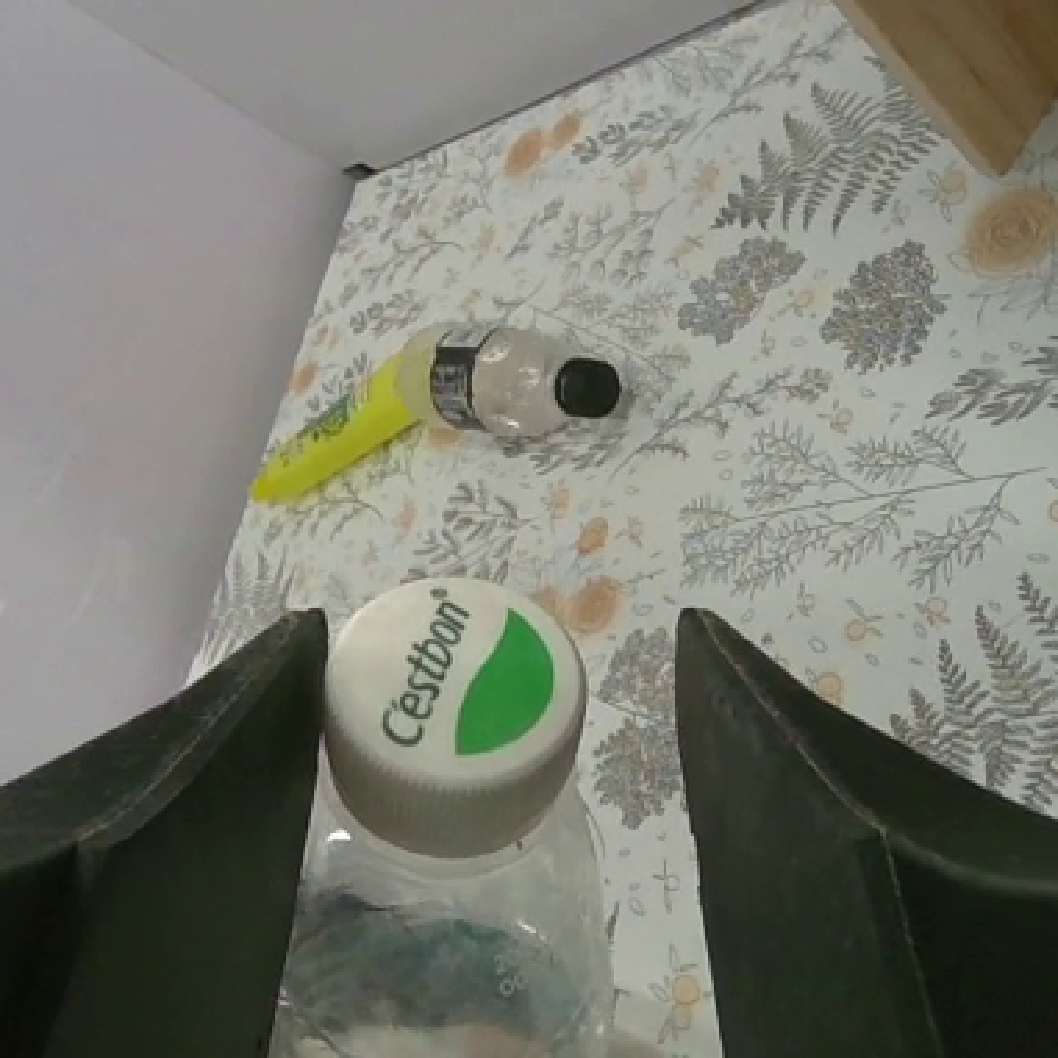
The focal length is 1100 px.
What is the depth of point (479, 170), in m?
0.792
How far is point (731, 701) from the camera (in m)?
0.111
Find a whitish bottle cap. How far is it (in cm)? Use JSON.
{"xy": [456, 687], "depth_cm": 12.9}
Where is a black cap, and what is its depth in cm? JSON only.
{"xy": [584, 381], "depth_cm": 55.3}
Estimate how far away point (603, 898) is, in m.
0.473
